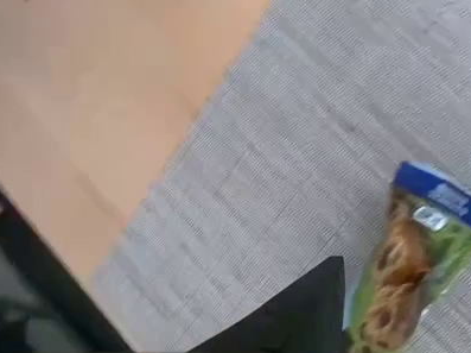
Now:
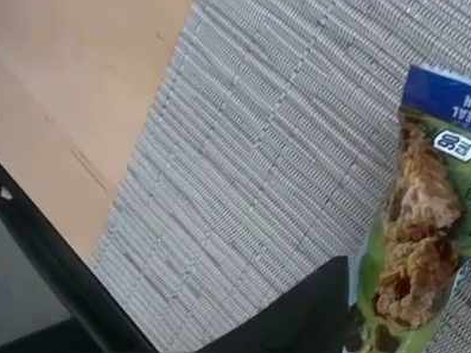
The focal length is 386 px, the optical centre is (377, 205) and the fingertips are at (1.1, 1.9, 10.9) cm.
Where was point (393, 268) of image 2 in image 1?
[379, 303]
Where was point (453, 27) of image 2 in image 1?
[431, 132]
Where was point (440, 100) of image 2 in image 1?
[421, 185]
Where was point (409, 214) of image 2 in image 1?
[394, 265]
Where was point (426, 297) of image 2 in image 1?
[401, 326]
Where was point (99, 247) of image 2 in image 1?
[101, 268]
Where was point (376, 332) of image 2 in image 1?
[361, 351]
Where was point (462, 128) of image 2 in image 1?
[434, 207]
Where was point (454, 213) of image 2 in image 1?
[426, 266]
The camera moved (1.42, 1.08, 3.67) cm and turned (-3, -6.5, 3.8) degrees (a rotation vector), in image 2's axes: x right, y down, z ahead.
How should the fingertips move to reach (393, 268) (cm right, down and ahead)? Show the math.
Same point in image 1: (379, 303)
Lens distortion: small
Without the rotation = (379, 303) rotated by (3, 6.5, -3.8) degrees = (429, 281)
Shift in x = 429 − 393 = 36 px
Pixels from centre = 429 − 377 = 52 px
Depth = (focal length × move right − pixels from centre × move ahead) ÷ shift = (386 × 1.42 − 52 × 3.67) ÷ 36 = (548.12 − 190.84) ÷ 36 = 357.28 ÷ 36 = 9.9 cm
Right of the camera = (x − centre x) × depth ÷ focal length = (393 − 377) × 9.9 ÷ 386 = 0.4 cm
Down from the camera = (y − centre y) × depth ÷ focal length = (268 − 205) × 9.9 ÷ 386 = 1.6 cm
From the fingertips = (right, down, depth) − fingertips = (0.4, 1.6, 9.9) − (1.1, 1.9, 10.9) = (-0.7, -0.3, -1.0) cm
Is that point where the fingertips would close? yes
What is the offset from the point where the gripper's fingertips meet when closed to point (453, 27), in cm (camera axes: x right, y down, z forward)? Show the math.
Same point in image 1: (431, 132)
Lens distortion: small
Without the rotation = (431, 132) rotated by (3, 6.5, -3.8) degrees = (472, 104)
Shift in y = 104 − 27 = 77 px
Pixels from centre = 104 − 205 = -101 px
Depth = (focal length × move down − pixels from centre × move ahead) ÷ shift = (386 × 1.08 − (-101) × 3.67) ÷ 77 = (416.88 − (-370.67)) ÷ 77 = 787.55 ÷ 77 = 10.2 cm
Right of the camera = (x − centre x) × depth ÷ focal length = (453 − 377) × 10.2 ÷ 386 = 2.0 cm
Down from the camera = (y − centre y) × depth ÷ focal length = (27 − 205) × 10.2 ÷ 386 = -4.7 cm
From the fingertips = (right, down, depth) − fingertips = (2.0, -4.7, 10.2) − (1.1, 1.9, 10.9) = (0.9, -6.6, -0.7) cm
Is that point where the fingertips would close? no
